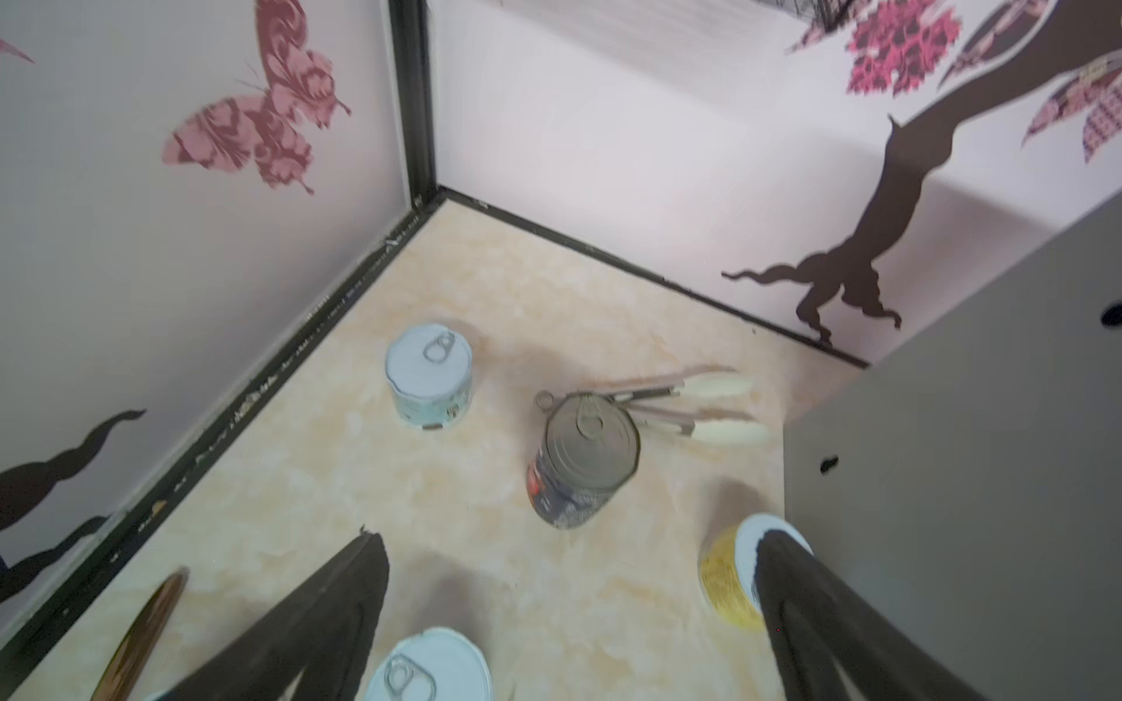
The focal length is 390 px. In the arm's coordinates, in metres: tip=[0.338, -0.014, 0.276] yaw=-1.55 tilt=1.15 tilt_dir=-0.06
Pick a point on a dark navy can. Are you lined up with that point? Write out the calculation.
Dark navy can: at (586, 461)
Spot straight below the gripper: (496, 637)
Gap right in the picture ≈ 0.049 m
Gap up in the picture ≈ 0.091 m
Picture right, in the arm's axes = (cos(yaw), sin(yaw)) = (cos(-1.55), sin(-1.55)) = (0.021, -1.000)
Picture up, in the arm's axes = (-sin(yaw), cos(yaw)) = (1.000, 0.021)
Move = gap right · picture right + gap up · picture up = 0.049 · (0.021, -1.000) + 0.091 · (1.000, 0.021) = (0.092, -0.047) m
New position = tip + move = (0.338, -0.014) + (0.092, -0.047) = (0.430, -0.061) m
Length of the move = √(0.092² + (-0.047)²) = 0.103 m
Lined up (within 0.02 m)? 0.103 ≥ 0.02, so no
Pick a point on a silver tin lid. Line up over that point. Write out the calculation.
Silver tin lid: at (430, 354)
Spot straight below the gripper: (496, 637)
Gap right in the picture ≈ -0.083 m
Gap up in the picture ≈ 0.190 m
Picture right, in the arm's axes = (cos(yaw), sin(yaw)) = (cos(-1.55), sin(-1.55)) = (0.021, -1.000)
Picture up, in the arm's axes = (-sin(yaw), cos(yaw)) = (1.000, 0.021)
Move = gap right · picture right + gap up · picture up = -0.083 · (0.021, -1.000) + 0.190 · (1.000, 0.021) = (0.188, 0.087) m
New position = tip + move = (0.338, -0.014) + (0.188, 0.087) = (0.526, 0.073) m
Length of the move = √(0.188² + 0.087²) = 0.207 m
Lined up before the move (within 0.02 m)? 0.207 ≥ 0.02, so no
